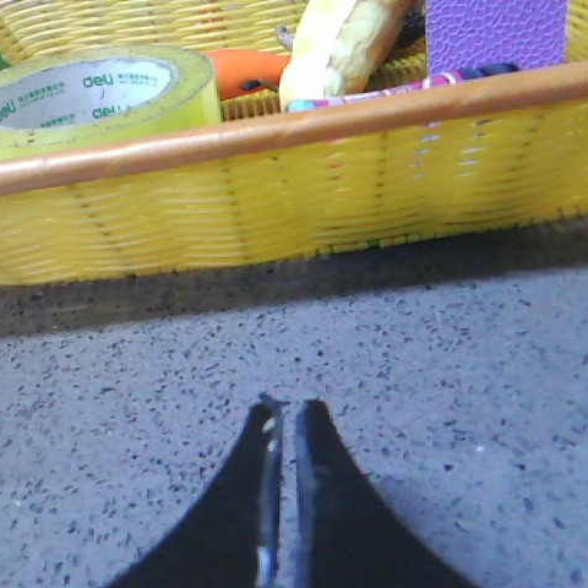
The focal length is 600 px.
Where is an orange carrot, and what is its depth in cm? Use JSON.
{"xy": [246, 71], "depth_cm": 32.1}
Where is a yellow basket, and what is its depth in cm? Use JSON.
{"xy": [289, 184], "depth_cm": 17.9}
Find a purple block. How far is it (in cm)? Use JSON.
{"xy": [495, 31], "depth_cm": 27.5}
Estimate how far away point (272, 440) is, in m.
0.096
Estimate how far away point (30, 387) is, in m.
0.195
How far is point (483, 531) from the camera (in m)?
0.142
